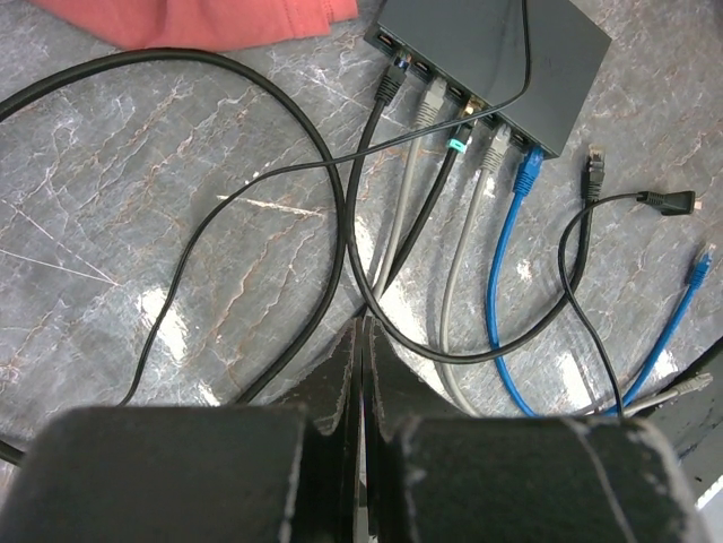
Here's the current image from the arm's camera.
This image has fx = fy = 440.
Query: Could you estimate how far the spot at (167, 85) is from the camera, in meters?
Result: approx. 0.252 meters
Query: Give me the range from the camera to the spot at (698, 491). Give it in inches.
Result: approx. 16.8 inches
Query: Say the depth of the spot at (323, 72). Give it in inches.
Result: approx. 11.1 inches
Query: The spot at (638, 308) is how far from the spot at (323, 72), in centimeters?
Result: approx. 33.0 centimeters
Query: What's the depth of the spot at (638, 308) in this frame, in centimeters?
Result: approx. 38.9 centimeters
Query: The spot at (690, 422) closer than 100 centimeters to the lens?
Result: yep
